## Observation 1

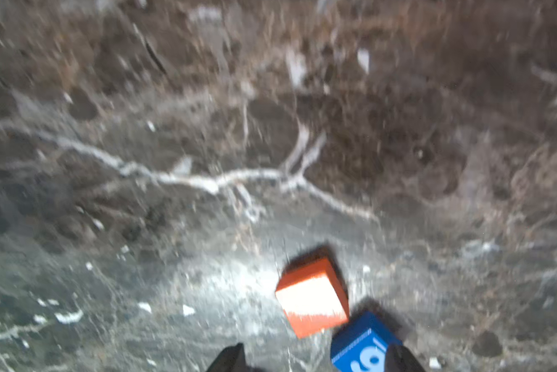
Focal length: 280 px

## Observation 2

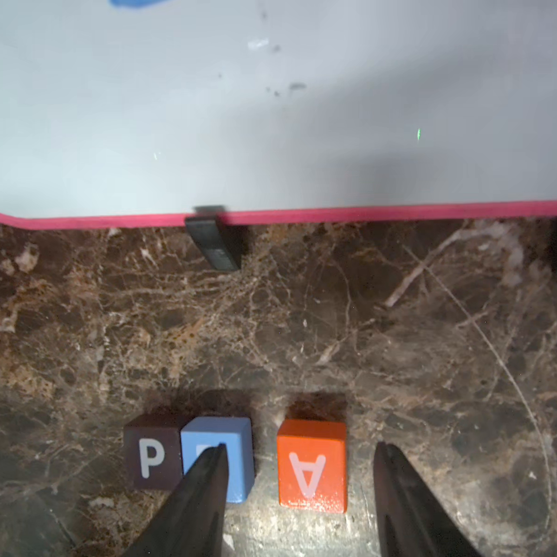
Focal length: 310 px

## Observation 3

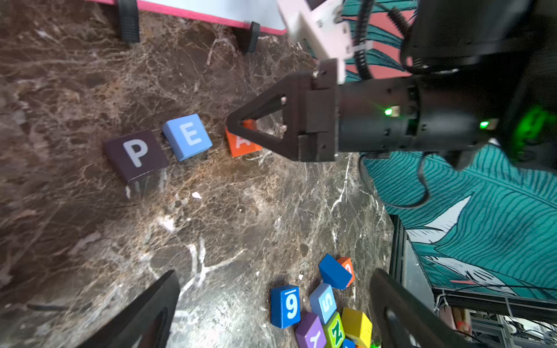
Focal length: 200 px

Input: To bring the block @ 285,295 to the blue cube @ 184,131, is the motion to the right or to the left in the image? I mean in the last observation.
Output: left
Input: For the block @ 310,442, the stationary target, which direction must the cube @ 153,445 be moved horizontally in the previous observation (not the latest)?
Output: right
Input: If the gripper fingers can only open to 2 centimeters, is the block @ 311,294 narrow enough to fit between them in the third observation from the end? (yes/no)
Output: no
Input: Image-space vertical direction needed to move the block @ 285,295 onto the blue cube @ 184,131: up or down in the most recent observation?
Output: up
